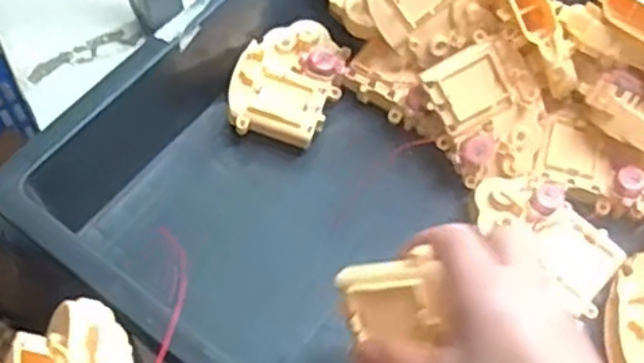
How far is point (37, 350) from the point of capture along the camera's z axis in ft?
0.972

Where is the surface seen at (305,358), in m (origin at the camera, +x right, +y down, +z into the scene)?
(-0.011, 0.109, 0.498)

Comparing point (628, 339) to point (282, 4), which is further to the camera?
point (282, 4)

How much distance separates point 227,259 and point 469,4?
237mm

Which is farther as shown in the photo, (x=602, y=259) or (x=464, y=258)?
(x=602, y=259)

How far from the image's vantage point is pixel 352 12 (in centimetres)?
56.7

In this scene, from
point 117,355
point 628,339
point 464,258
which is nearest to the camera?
point 117,355

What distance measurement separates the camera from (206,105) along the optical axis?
56.7 cm

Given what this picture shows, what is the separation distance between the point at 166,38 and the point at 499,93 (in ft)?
0.730

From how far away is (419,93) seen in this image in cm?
54.8

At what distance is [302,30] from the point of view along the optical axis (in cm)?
58.0

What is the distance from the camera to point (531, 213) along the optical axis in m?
0.526

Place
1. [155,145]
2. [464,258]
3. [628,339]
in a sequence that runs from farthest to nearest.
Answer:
[155,145] → [628,339] → [464,258]

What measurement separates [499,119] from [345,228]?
0.419ft

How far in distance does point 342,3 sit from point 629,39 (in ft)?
0.632

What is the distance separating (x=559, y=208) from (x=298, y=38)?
0.702 feet

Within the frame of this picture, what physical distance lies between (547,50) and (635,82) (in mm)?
68

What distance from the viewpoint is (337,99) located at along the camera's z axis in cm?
57.5

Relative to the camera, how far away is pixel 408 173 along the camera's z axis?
564mm

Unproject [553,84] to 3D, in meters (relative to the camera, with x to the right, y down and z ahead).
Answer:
(0.151, -0.064, 0.528)

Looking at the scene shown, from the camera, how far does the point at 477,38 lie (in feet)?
1.769

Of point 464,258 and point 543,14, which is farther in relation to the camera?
point 543,14

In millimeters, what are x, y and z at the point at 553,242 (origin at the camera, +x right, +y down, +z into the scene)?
(147, 38, 519)
